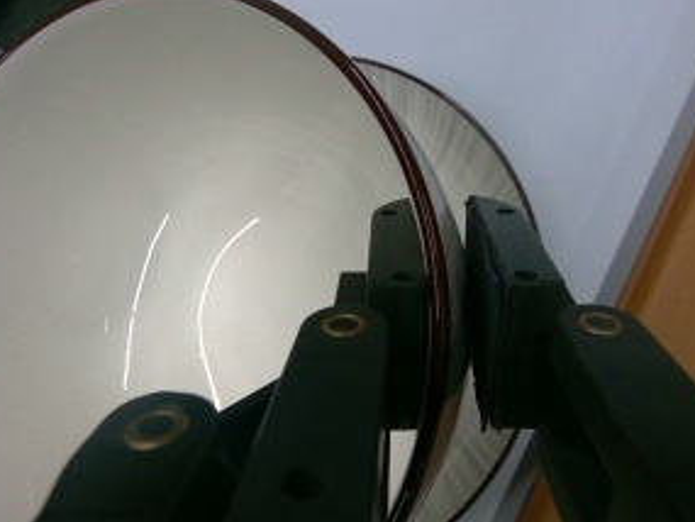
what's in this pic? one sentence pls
A dark two-fingered gripper is closed around the brown rim of a shiny off-white round dish, with another round piece behind it near a pale wall.

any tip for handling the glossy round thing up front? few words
Grip the rim gently, don't drop it

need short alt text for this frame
Gripper holding a glossy dish by its rim

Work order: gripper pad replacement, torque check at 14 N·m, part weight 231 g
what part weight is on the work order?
231 g

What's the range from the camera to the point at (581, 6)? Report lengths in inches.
7.6in

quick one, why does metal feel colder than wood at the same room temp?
Metal conducts heat away from your skin faster than wood does.

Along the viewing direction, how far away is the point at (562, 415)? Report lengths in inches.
2.9in

